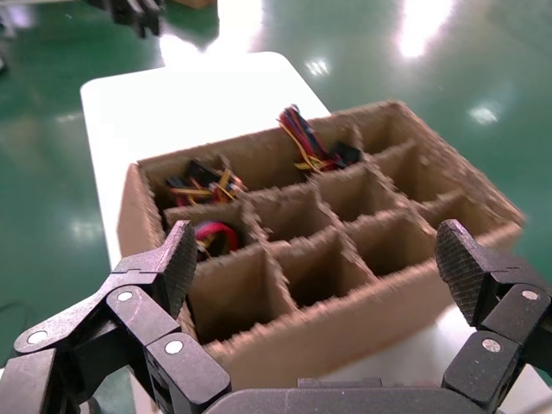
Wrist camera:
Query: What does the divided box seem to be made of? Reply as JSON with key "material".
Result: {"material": "cardboard"}
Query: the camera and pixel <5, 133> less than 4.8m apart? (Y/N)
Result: Y
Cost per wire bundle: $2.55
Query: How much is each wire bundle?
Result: $2.55 per bundle
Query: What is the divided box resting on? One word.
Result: Table
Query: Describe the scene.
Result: A brown box split into compartments sits on a white surface above a shiny green floor. A few compartments hold bundles of colourful wires, while most look empty. Two dark gripper fingers reach in from the bottom of the view.
